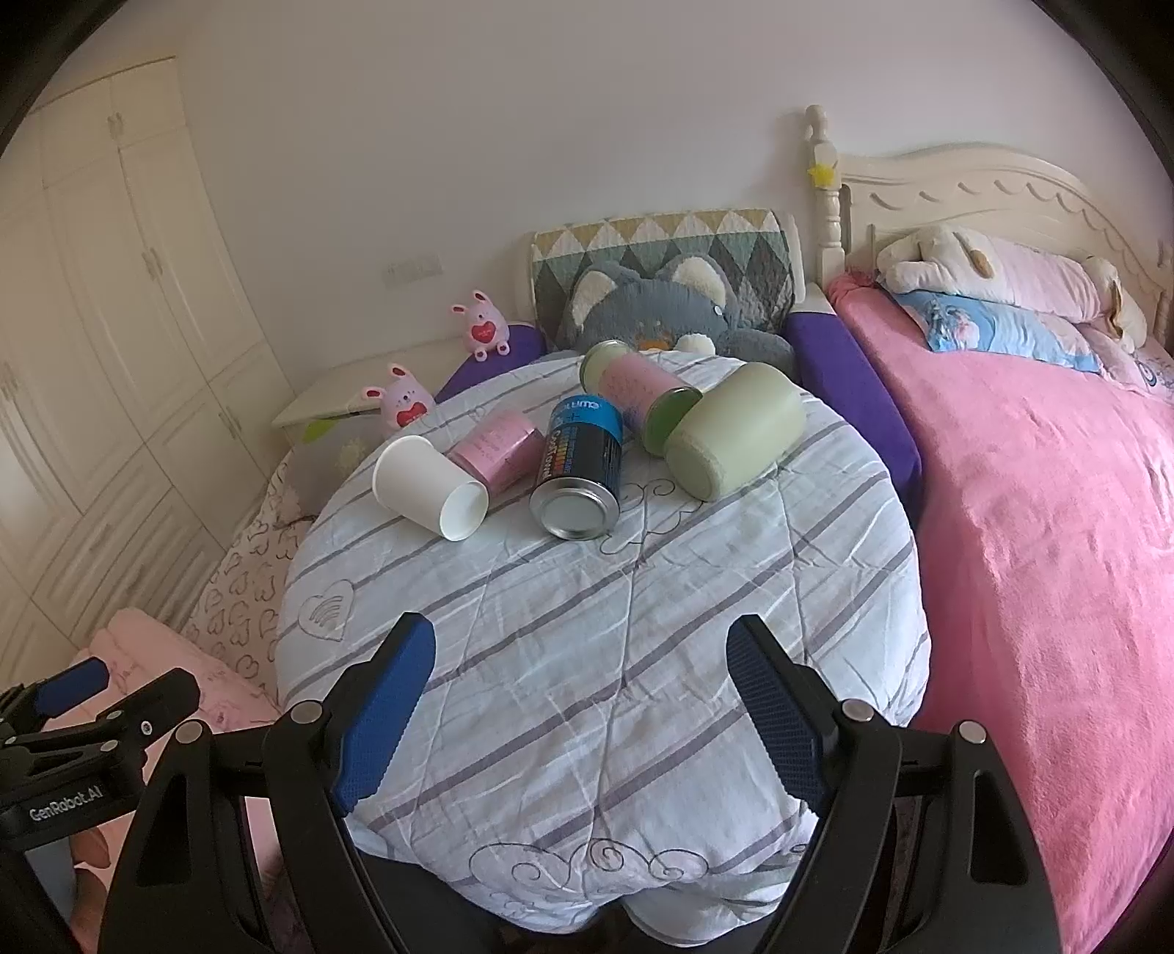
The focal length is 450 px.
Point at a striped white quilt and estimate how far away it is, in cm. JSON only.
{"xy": [580, 759], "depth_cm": 21.6}
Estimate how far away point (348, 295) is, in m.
1.447
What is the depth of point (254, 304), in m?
1.525
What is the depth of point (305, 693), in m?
0.277
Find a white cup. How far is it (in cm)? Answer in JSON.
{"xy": [417, 481], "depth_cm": 34.8}
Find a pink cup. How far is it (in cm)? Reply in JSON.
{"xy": [503, 448], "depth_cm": 37.3}
